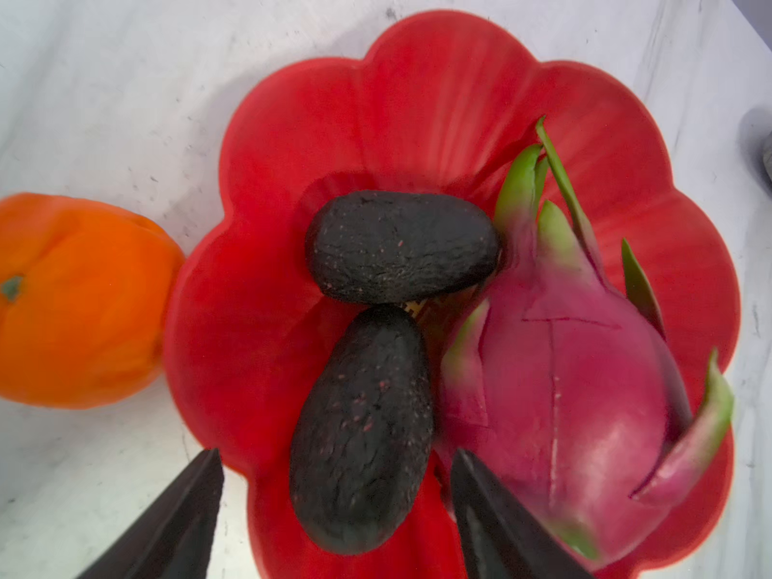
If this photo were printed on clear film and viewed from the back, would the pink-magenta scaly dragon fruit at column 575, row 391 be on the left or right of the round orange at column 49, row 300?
left
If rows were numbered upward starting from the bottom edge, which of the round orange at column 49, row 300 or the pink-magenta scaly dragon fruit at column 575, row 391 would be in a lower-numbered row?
the pink-magenta scaly dragon fruit
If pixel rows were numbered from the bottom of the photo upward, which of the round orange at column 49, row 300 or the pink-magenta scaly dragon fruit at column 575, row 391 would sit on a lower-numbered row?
the pink-magenta scaly dragon fruit
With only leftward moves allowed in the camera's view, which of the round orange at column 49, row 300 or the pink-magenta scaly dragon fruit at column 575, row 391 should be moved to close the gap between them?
the pink-magenta scaly dragon fruit
